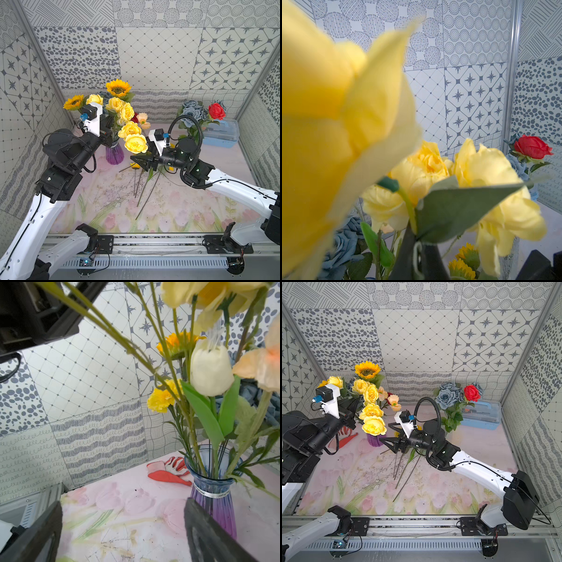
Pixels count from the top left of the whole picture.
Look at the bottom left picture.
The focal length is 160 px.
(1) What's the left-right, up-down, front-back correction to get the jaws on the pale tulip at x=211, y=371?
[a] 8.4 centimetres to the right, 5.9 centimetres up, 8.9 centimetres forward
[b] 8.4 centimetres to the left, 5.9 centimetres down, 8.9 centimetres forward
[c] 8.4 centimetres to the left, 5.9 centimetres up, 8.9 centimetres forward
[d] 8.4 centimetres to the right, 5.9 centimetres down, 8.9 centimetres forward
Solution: [a] 8.4 centimetres to the right, 5.9 centimetres up, 8.9 centimetres forward
